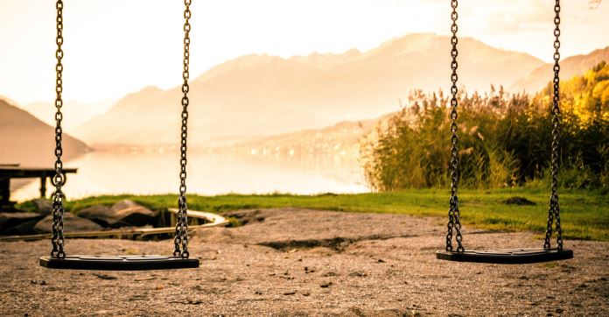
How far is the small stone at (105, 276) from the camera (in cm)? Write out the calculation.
Edge pixels: (91, 274), (116, 278)
Actual size ≈ 24.2 cm
Size in the image = sqrt((116 - 91)^2 + (278 - 274)^2) = 25 px
Focal length ≈ 720 px
Depth = focal length * actual size / size in the image = 720 * 24.2 / 25 = 697.0 cm
